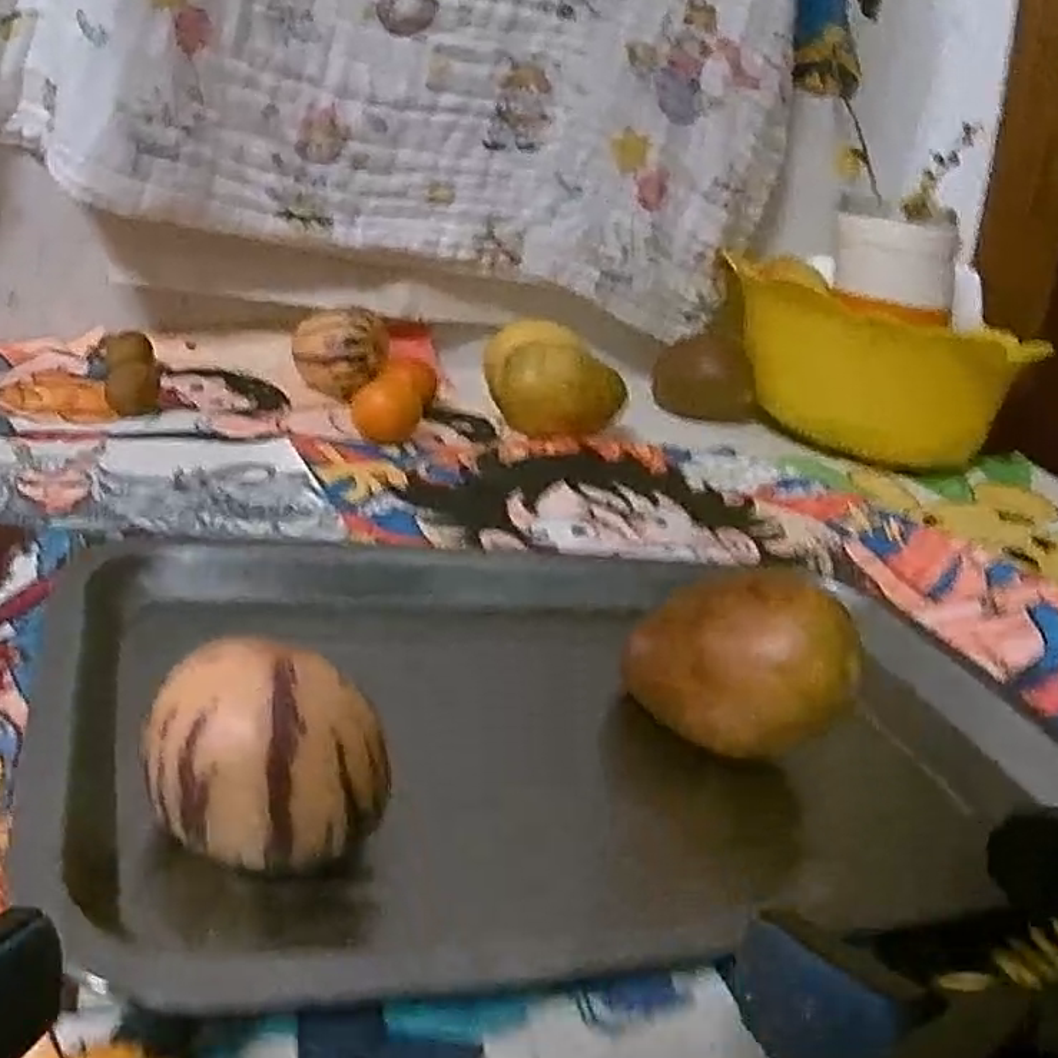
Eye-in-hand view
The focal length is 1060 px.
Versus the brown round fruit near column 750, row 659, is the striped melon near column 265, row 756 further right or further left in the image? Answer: left
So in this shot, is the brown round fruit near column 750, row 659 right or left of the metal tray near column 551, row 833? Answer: right
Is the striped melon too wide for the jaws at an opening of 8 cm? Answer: No
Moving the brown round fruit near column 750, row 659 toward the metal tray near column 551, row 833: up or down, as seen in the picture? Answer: down
